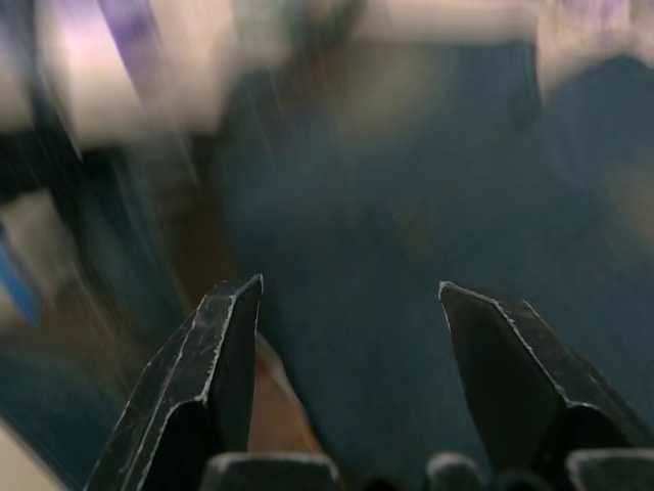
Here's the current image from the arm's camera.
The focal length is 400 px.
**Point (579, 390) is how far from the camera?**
6.1cm

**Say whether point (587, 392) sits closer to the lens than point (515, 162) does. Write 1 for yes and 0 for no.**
1

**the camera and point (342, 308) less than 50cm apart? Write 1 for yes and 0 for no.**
1

